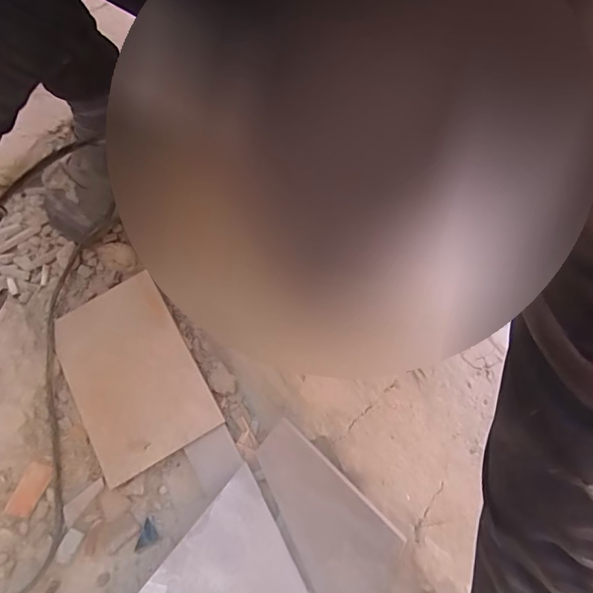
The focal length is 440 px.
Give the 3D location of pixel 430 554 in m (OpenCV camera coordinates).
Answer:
(0.131, 0.252, 0.431)

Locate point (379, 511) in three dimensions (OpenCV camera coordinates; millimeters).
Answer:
(84, 217, 447)

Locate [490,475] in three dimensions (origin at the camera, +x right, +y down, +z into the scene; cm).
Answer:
(10.3, 9.5, 23.6)

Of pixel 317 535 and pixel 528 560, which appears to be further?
pixel 317 535

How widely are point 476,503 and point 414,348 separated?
0.17 m

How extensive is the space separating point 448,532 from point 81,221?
22.63 inches

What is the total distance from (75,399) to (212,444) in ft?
0.59

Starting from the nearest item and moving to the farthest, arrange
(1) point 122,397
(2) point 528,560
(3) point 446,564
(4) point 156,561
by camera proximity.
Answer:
1. (2) point 528,560
2. (3) point 446,564
3. (4) point 156,561
4. (1) point 122,397

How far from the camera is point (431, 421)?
0.49 m

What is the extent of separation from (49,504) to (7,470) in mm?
63

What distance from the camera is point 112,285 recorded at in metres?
0.61

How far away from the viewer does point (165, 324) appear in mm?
552

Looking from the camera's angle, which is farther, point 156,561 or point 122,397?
point 122,397

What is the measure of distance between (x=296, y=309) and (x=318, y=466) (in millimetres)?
177

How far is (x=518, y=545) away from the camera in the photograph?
21.5 cm

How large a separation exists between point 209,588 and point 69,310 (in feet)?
1.23

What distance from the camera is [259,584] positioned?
0.43 metres

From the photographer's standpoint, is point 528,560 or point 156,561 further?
point 156,561

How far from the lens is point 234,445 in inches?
20.18

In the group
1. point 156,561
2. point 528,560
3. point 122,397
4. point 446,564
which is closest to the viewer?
point 528,560

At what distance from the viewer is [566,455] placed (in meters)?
0.19

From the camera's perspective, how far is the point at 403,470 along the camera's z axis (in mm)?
464

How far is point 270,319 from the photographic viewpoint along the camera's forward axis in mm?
529
